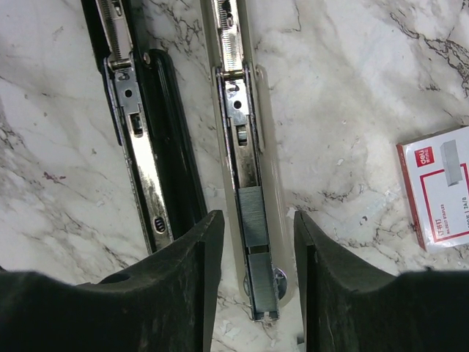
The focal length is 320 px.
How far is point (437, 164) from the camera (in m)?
0.181
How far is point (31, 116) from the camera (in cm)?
19.4
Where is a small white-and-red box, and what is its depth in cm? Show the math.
Position in the image: (437, 157)
Opposite edges: (433, 134), (457, 244)
Span in the image = √((457 - 433)² + (244 - 134)²) = 113 px
True span ≈ 6.9 cm
Depth = focal length · true span / span in the image = 320 · 6.9 / 113 = 19.5 cm
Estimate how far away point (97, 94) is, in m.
0.190
